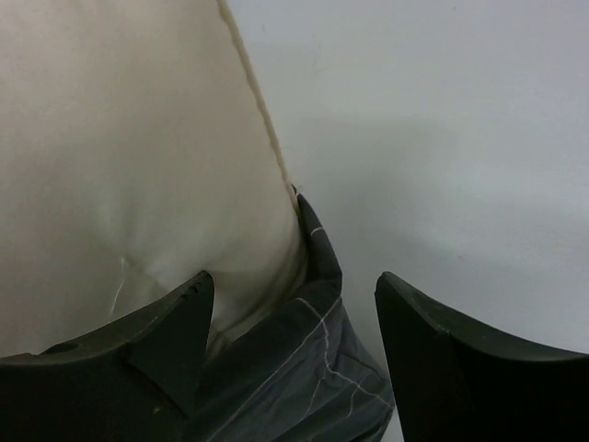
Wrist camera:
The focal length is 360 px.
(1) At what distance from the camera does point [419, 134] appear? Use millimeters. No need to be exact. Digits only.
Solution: 379
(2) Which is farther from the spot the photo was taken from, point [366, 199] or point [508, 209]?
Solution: point [366, 199]
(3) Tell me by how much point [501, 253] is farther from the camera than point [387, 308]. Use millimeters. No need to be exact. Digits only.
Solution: 195
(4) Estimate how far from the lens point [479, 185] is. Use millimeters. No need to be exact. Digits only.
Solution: 339
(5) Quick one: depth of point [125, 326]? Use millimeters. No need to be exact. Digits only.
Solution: 89
